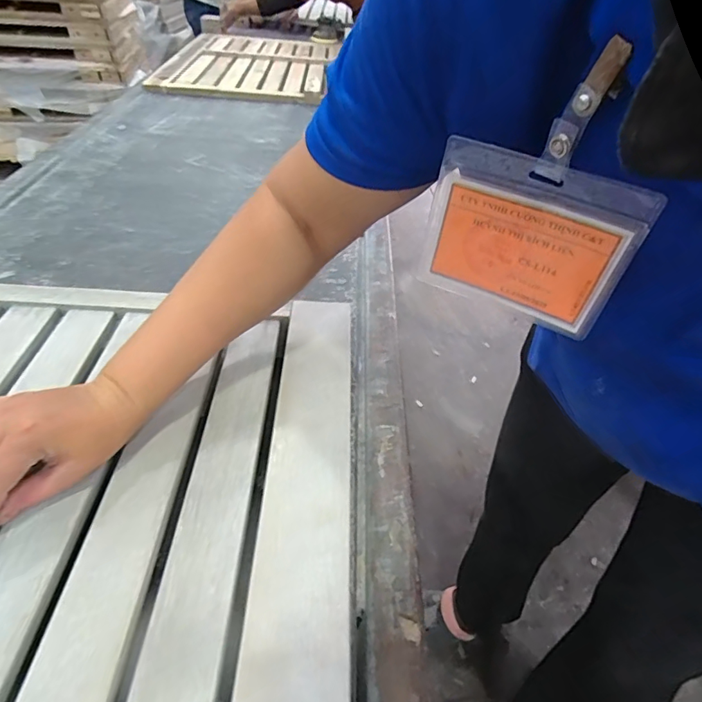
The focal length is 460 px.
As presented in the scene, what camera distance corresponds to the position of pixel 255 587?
310mm

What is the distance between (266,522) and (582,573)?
113.2 centimetres

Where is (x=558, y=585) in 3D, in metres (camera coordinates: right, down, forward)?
(0.505, 0.572, 1.127)

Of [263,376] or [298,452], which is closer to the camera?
[298,452]

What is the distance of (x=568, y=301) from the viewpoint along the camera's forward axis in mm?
247

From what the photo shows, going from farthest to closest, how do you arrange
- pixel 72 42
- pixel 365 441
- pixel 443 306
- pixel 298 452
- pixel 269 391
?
1. pixel 72 42
2. pixel 443 306
3. pixel 365 441
4. pixel 269 391
5. pixel 298 452

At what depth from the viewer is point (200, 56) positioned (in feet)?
4.93

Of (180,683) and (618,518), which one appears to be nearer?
(180,683)

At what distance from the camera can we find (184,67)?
4.578 ft

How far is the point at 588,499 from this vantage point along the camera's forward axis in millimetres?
662

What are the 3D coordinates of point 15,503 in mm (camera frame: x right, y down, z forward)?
(-238, 108, 329)

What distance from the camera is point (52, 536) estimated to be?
1.088 feet

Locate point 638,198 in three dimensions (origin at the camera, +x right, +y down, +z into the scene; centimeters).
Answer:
(12.7, -6.7, 20.4)

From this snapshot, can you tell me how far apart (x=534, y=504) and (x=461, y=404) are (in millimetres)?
873

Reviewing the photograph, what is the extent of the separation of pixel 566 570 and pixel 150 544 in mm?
1150

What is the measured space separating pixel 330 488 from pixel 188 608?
12.7 centimetres

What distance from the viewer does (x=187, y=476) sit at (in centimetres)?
37.7

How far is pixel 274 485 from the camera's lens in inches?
14.32

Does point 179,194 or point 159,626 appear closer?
point 159,626

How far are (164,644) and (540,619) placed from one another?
3.447 ft

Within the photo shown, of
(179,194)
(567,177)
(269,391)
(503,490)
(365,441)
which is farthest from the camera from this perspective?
(179,194)

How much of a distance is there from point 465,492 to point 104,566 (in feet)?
3.71

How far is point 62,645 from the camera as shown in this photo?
28.2 centimetres
